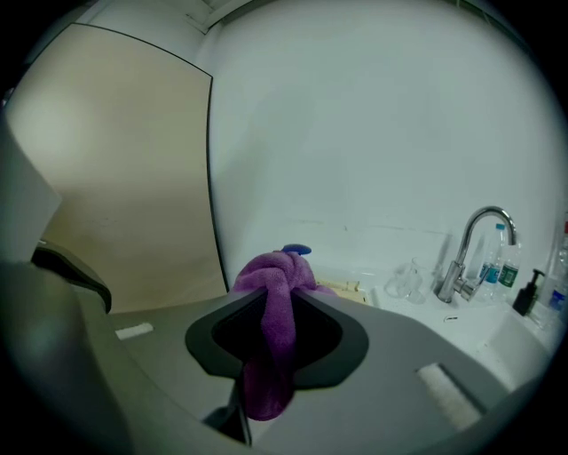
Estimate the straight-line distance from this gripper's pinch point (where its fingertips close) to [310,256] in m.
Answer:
0.319

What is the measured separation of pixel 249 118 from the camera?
43.4cm

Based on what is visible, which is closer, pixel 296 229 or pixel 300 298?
pixel 300 298

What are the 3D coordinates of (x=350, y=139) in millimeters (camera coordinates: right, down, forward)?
(185, -241, 317)

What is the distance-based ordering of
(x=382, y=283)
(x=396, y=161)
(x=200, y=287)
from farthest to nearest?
1. (x=200, y=287)
2. (x=382, y=283)
3. (x=396, y=161)

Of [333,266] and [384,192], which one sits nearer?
[384,192]

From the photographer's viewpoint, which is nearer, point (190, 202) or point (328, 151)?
point (328, 151)

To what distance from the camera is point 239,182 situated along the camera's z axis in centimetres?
48.8

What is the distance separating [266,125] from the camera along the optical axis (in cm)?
41.1

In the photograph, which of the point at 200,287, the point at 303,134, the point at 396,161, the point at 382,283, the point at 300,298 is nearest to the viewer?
the point at 300,298

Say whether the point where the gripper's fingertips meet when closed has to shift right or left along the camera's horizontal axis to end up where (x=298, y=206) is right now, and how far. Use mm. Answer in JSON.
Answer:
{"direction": "right", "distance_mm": 51}

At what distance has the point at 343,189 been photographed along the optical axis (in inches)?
13.69

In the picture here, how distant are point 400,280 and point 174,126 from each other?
3.192ft

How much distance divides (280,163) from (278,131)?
0.384 ft

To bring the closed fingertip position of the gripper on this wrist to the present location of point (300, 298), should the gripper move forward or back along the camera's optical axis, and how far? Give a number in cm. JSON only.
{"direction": "back", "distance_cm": 1.8}

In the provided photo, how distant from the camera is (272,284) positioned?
10.2cm

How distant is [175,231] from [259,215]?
32.2cm

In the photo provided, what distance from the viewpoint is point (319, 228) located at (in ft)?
1.276

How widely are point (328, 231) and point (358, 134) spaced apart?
0.958 feet

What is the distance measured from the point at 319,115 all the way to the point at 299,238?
39.0cm

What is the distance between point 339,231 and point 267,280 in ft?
1.028

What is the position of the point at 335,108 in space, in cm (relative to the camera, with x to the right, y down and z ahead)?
(15.5, -35.0, 31.4)

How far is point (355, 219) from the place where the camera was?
13.55 inches

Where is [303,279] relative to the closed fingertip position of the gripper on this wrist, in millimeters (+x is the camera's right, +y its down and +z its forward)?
(23, -6, 5)

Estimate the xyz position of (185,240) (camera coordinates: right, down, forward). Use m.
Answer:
(-0.377, 0.058, 0.441)

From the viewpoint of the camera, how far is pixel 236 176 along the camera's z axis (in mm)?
490

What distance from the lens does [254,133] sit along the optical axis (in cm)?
43.5
